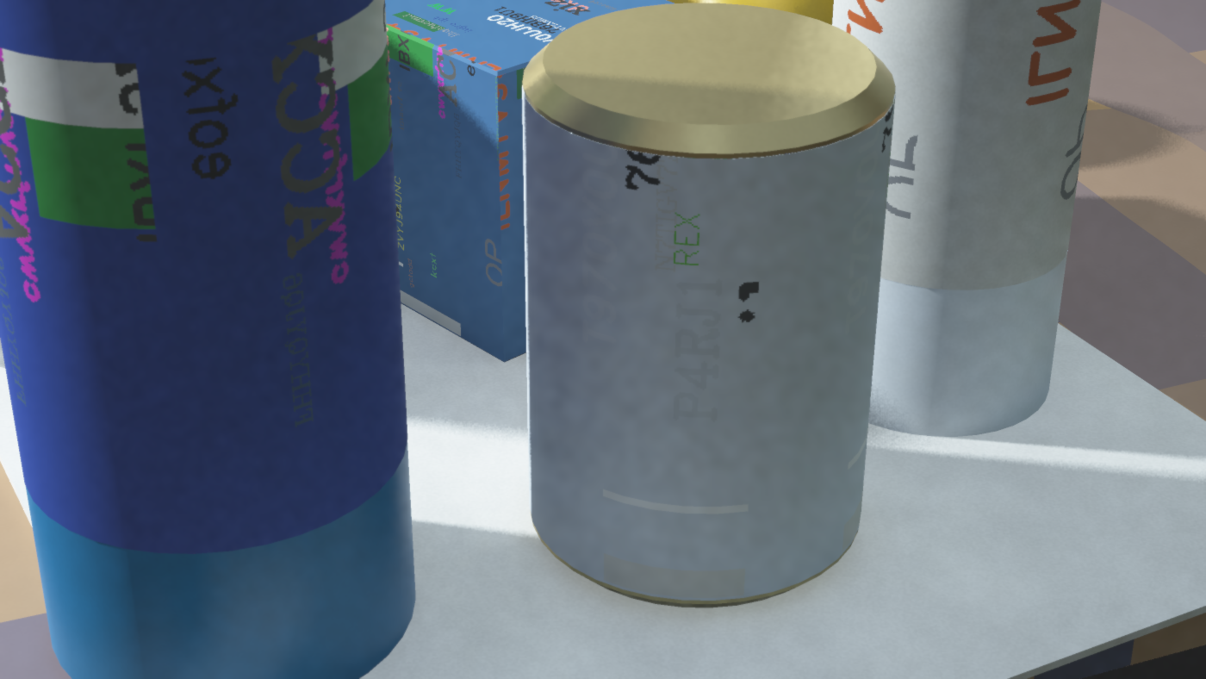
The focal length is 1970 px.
The camera sees the can at x=702, y=296 at a depth of 374 mm.
The real-world distance between the surface at x=600, y=260 and the can at x=702, y=296 is approximately 21 mm.
Measured from the camera, the surface at x=507, y=288 is 495 mm away.
Measured from the camera, the surface at x=349, y=189 is 347 mm away.
The distance of the surface at x=349, y=189 from the surface at x=44, y=391 is about 67 mm.
Straight-line distance, the surface at x=684, y=31 to the surface at x=392, y=0: 130 mm.
In camera coordinates, the surface at x=600, y=260 has a depth of 378 mm.
